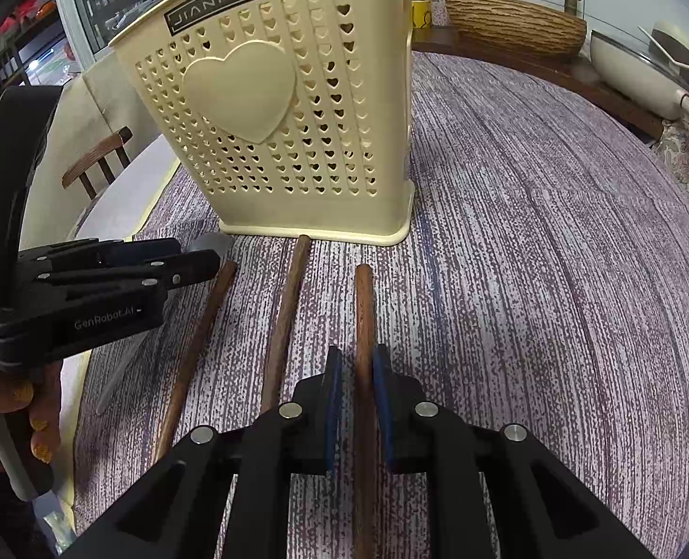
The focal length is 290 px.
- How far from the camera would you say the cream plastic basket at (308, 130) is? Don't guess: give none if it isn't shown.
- 0.112 m.
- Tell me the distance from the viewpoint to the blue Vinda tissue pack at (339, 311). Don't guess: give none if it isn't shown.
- none
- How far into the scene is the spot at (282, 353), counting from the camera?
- 0.136 m.
